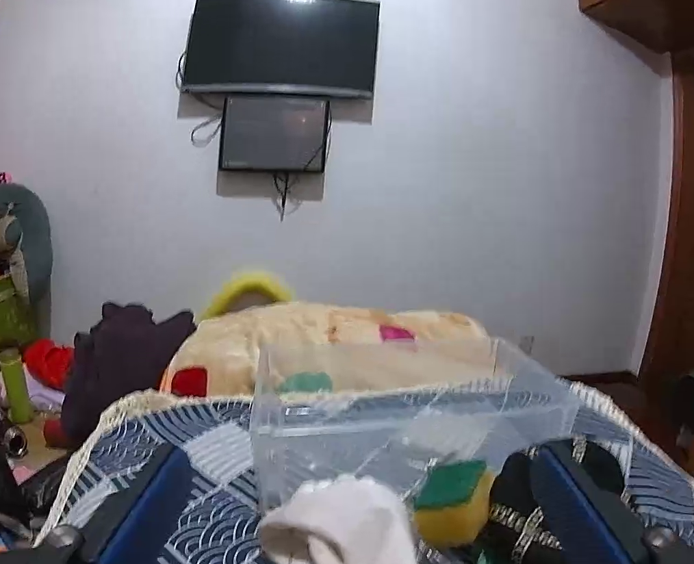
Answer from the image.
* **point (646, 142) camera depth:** 1.82 m.
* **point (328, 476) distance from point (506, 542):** 0.13 m.
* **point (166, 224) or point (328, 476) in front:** Point (328, 476).
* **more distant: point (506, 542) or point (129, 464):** Point (129, 464).
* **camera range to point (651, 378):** 1.92 m.
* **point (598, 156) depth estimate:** 1.79 m.
